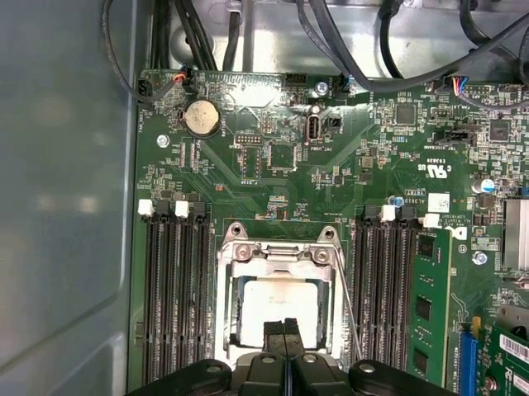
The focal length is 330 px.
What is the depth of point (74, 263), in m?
0.142
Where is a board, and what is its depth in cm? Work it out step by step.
Pixel: (381, 148)
Edges: (134, 230), (502, 232)
Apparent size = sqrt((502 - 134)^2 + (232 - 230)^2) = 368 px
Physical size ≈ 22.3 cm
Distance = focal length * physical size / apparent size = 330 * 22.3 / 368 = 20.0 cm
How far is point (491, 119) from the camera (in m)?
0.198
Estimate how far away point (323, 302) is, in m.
0.193
